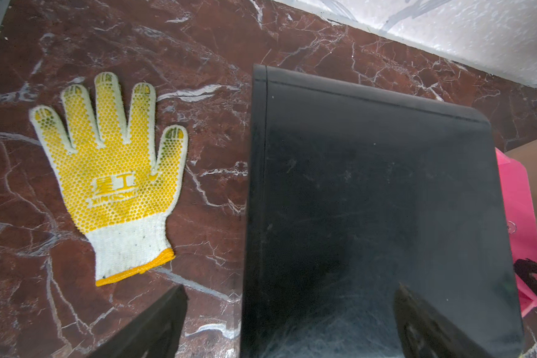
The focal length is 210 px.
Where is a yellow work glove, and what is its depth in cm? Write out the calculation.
Position in the image: (120, 187)
Opposite edges: (95, 93), (163, 263)
Span in pixels = √((163 - 95)² + (263 - 93)²) = 183 px
Actual span ≈ 21.1 cm
Depth = focal length · actual span / span in pixels = 210 · 21.1 / 183 = 24.2 cm
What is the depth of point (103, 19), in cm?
27.8
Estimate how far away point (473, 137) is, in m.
0.158
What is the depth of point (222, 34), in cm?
31.8
